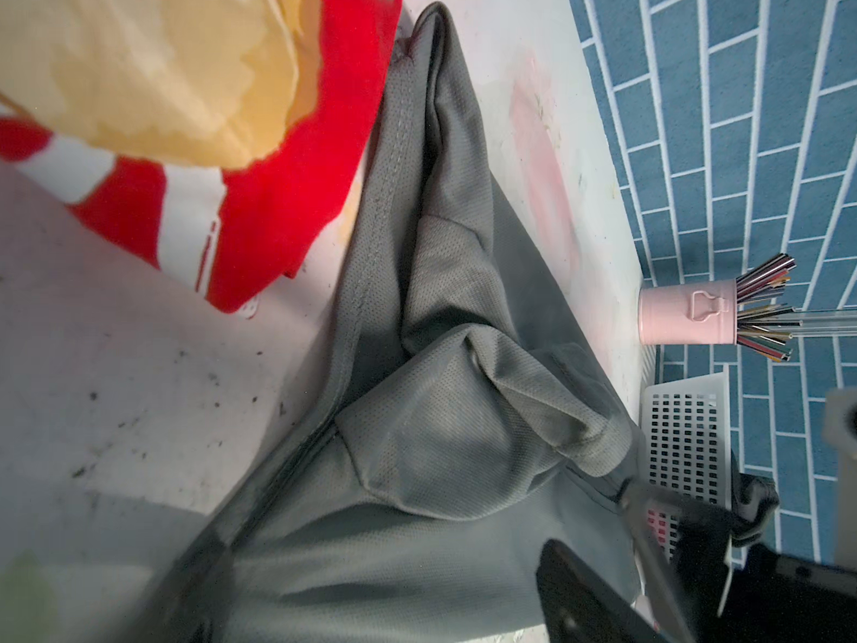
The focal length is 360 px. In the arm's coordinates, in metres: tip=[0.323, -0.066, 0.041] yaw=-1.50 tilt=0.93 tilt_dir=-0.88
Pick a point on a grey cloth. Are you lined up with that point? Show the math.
Grey cloth: at (513, 436)
Going straight down, the gripper lands at: (310, 522)
Offset right in the picture: about 0.089 m
Offset up in the picture: about 0.015 m
Picture right, in the arm's axes = (cos(yaw), sin(yaw)) = (cos(-1.50), sin(-1.50)) = (0.071, -0.997)
Picture up, in the arm's axes = (-sin(yaw), cos(yaw)) = (0.997, 0.071)
Move = offset right * picture right + offset up * picture up = 0.089 * (0.071, -0.997) + 0.015 * (0.997, 0.071) = (0.021, -0.088) m
New position = tip + move = (0.323, -0.066) + (0.021, -0.088) = (0.344, -0.154) m
Distance to move = sqrt(0.021^2 + (-0.088)^2) = 0.090 m
Lined up (within 0.02 m)? 0.090 >= 0.02, so no
